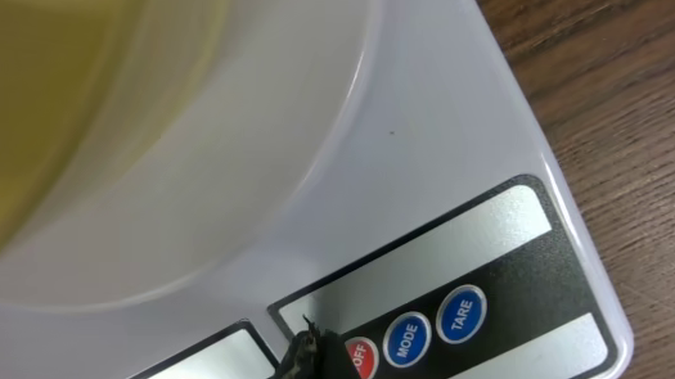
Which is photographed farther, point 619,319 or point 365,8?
point 619,319

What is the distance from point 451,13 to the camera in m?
0.089

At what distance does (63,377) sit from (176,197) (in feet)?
0.214

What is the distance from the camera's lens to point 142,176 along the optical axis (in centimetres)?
8.1

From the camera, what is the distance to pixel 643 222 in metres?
0.113

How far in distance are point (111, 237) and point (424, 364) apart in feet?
0.256

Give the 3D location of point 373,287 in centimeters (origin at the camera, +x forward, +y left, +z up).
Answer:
(9.7, -0.8, -2.3)

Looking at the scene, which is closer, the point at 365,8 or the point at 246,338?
the point at 365,8

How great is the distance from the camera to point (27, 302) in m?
0.088

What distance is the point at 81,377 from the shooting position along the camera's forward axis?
103 mm

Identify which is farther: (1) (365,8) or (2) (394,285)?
(2) (394,285)

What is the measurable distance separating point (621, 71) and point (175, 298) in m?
0.126

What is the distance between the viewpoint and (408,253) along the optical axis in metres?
0.095

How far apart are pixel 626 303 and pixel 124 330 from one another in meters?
0.134

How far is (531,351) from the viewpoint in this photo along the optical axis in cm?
10.1

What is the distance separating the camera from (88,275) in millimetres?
86

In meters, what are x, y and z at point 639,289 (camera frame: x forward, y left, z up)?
(0.115, -0.083, -0.028)

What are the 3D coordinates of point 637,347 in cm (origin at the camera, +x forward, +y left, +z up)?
(11.7, -8.4, -4.4)

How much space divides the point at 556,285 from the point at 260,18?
87 millimetres

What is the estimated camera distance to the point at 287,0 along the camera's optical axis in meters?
0.075

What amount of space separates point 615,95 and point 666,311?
6.1 cm
